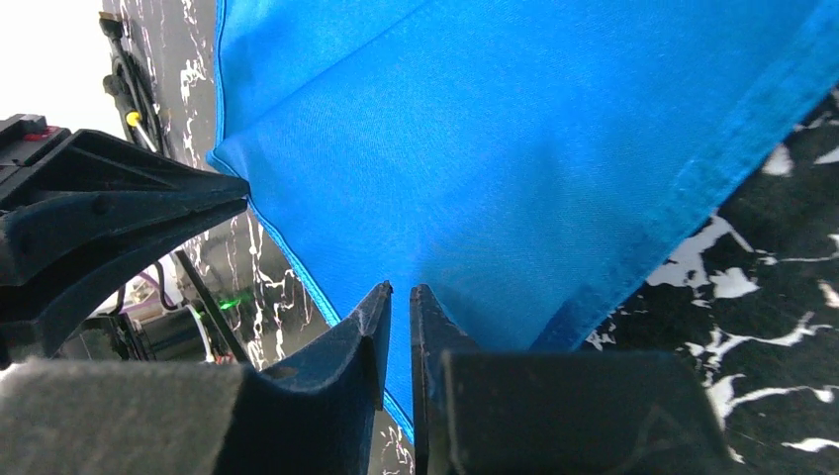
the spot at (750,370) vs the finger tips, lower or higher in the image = lower
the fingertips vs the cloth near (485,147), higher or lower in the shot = lower
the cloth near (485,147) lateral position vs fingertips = 1 inch right
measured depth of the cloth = 5 inches
